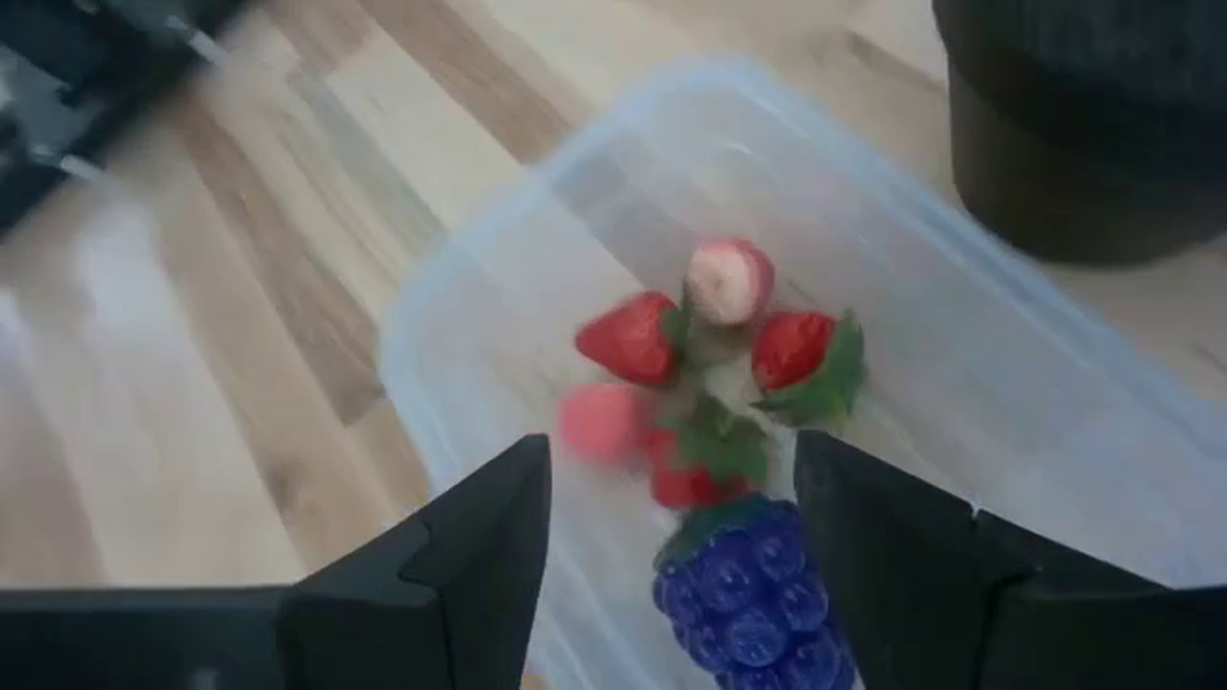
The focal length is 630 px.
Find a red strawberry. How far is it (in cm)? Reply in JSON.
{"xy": [624, 344], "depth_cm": 19.8}
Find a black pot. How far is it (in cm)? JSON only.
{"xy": [1088, 79], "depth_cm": 12.1}
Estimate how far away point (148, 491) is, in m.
0.28
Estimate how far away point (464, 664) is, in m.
0.06
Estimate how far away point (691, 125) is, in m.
0.17
